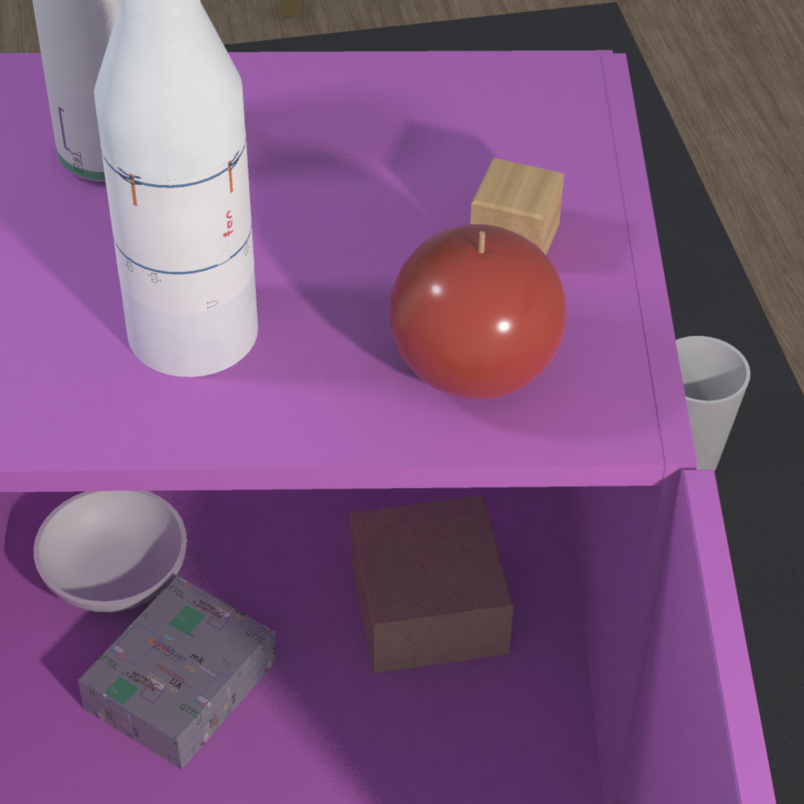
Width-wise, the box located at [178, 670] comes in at 93 millimeters.
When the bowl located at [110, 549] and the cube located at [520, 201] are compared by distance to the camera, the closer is the cube.
